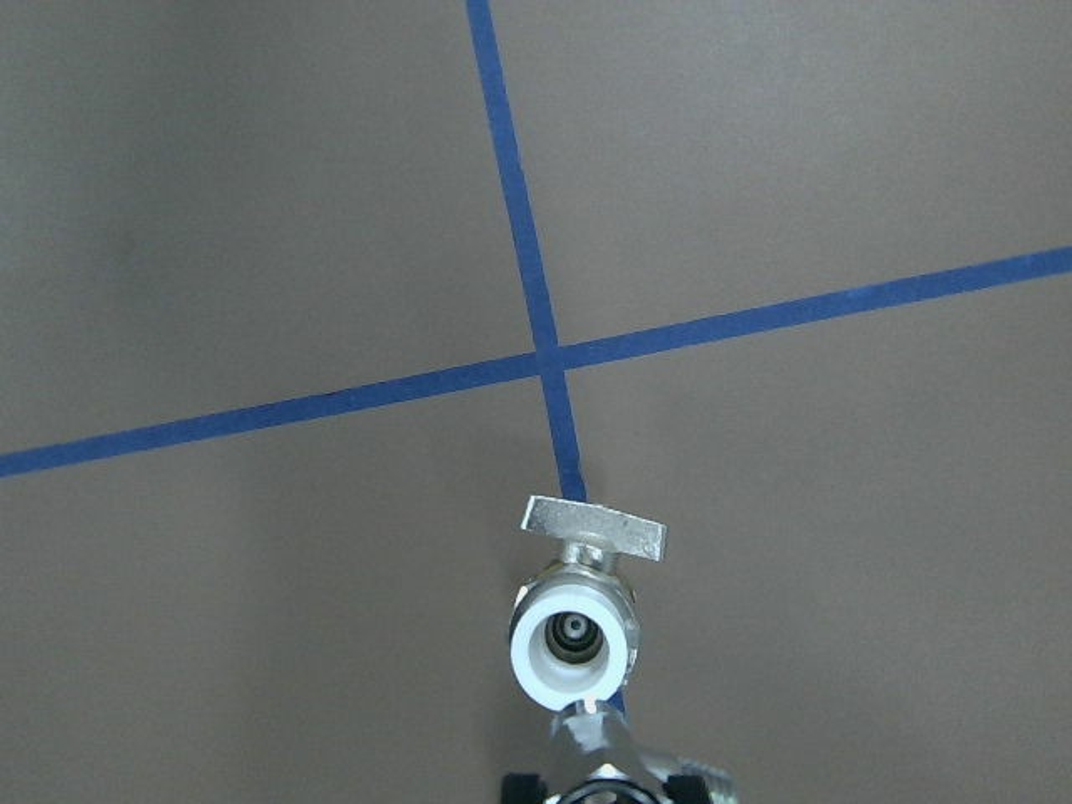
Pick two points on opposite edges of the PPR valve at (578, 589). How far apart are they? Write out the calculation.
Actual size ≈ 6.8 cm
Edge pixels: (549, 707), (600, 506)
Size in pixels = √((600 − 549)² + (707 − 506)²) = 207 px
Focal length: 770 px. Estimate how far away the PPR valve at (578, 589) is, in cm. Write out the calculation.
Distance from the camera = focal length × actual size ÷ size in pixels = 770 × 6.8 ÷ 207 = 25.3 cm
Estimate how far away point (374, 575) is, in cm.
32.2
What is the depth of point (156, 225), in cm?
34.4
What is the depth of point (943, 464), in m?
0.301
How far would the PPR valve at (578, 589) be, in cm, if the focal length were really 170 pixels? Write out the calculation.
Distance from the camera = focal length × actual size ÷ size in pixels = 170 × 6.8 ÷ 207 = 5.6 cm
